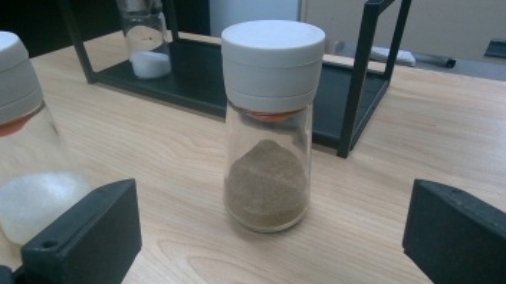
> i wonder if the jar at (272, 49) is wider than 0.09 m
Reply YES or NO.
NO.
